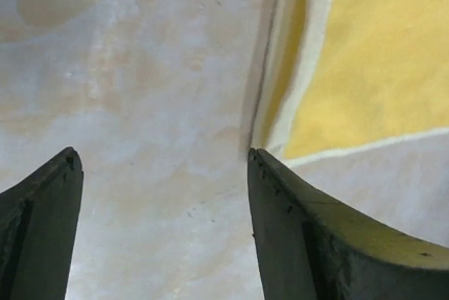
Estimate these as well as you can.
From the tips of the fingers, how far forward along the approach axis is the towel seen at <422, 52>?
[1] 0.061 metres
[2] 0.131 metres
[2]
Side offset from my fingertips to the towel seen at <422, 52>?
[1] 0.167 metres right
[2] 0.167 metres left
[1]
